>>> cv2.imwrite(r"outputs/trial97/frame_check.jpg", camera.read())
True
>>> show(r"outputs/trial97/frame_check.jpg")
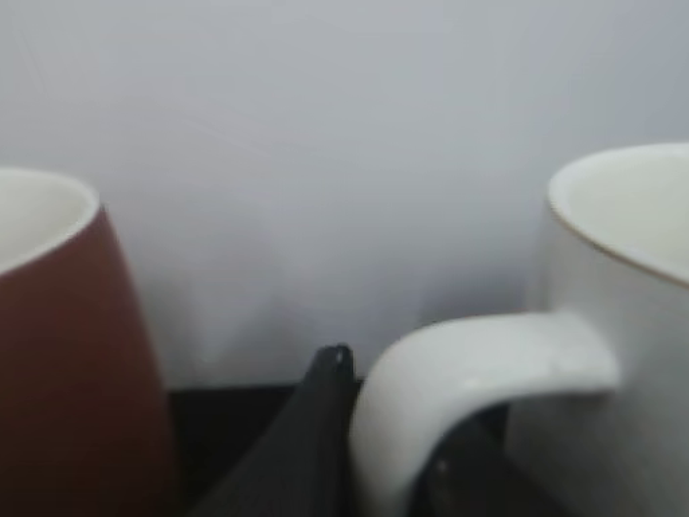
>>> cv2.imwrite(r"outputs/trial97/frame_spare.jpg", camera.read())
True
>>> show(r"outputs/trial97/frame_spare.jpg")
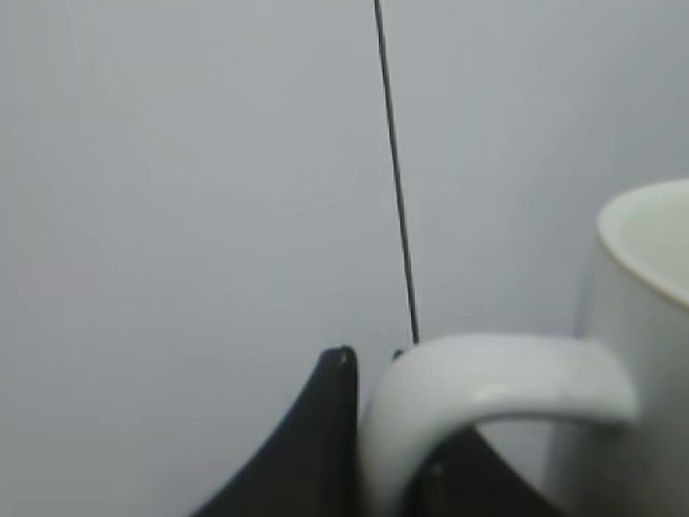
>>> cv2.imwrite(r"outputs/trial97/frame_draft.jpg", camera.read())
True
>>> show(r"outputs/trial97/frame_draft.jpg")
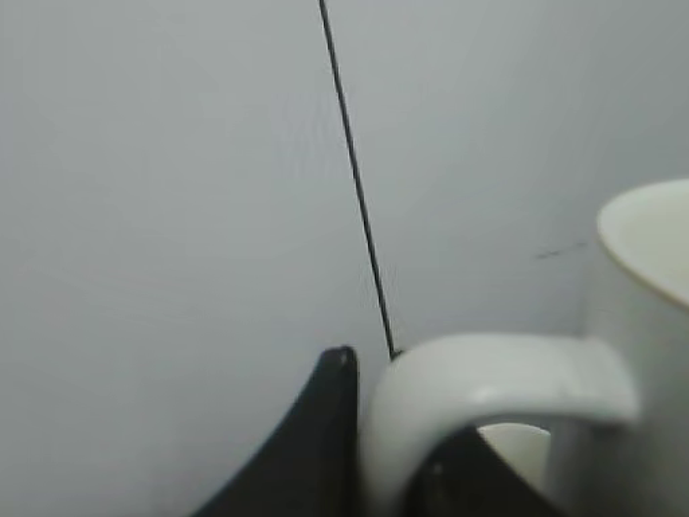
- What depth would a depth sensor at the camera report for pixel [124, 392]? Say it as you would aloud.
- four hundred fifty-eight millimetres
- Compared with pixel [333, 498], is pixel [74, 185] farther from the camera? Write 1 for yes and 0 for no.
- 1
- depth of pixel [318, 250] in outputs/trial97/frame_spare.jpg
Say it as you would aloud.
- four hundred twenty-four millimetres
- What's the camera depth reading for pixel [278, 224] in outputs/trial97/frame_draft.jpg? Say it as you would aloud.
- four hundred forty-seven millimetres
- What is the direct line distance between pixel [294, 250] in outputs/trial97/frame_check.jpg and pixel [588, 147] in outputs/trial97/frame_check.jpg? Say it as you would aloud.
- ninety-nine millimetres
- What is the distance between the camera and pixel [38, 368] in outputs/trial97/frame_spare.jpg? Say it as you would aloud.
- four hundred six millimetres
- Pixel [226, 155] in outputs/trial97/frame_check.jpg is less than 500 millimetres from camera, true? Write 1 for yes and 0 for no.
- 1
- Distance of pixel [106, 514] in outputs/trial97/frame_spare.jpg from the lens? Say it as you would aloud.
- four hundred thirty-two millimetres
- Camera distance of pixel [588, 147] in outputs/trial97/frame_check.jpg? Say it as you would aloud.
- two hundred five millimetres
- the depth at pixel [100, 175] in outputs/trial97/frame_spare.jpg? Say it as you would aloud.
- three hundred ninety-one millimetres
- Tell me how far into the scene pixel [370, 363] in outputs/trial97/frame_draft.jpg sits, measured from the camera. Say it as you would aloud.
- four hundred ninety-five millimetres
